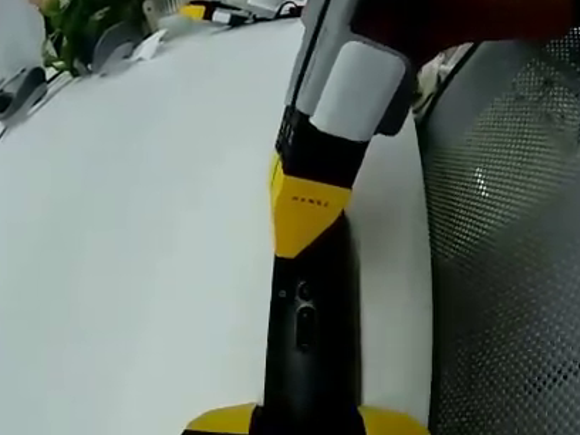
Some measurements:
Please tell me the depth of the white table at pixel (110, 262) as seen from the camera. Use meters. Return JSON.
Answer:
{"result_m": 0.170}
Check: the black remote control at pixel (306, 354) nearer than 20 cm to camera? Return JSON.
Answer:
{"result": true}
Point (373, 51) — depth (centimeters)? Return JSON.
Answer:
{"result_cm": 7.1}
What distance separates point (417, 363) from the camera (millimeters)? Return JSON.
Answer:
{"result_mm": 120}
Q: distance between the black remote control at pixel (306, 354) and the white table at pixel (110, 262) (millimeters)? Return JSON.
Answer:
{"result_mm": 139}
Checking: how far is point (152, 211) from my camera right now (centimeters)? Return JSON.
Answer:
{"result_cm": 19.4}
